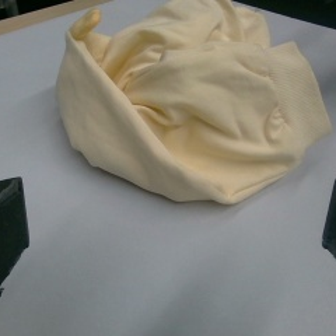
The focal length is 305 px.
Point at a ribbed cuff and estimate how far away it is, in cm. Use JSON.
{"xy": [300, 91], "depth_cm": 22.4}
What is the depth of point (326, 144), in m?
0.278
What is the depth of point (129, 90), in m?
0.215
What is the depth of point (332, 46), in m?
0.430
